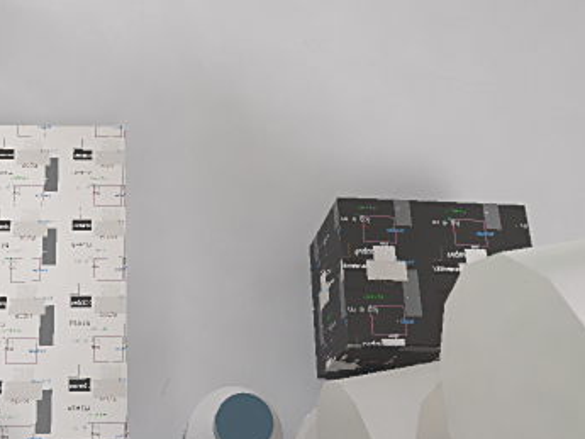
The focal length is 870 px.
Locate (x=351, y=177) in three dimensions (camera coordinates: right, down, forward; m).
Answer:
(0.043, -0.031, 0.648)

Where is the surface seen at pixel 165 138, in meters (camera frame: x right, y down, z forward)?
(-0.093, -0.059, 0.631)

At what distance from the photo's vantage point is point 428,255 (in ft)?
1.765

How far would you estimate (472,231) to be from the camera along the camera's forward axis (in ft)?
1.806

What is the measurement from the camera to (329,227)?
560 mm

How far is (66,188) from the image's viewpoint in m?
0.573

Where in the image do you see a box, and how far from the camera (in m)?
(397, 277), 0.528 m

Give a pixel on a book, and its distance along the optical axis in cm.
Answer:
(7, 292), 53.7 cm

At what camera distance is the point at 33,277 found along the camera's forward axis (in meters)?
0.544

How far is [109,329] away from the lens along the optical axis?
54.1cm

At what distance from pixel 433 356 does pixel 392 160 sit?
0.177 meters

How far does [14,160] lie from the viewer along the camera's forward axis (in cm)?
57.4

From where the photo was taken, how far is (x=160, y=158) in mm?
623
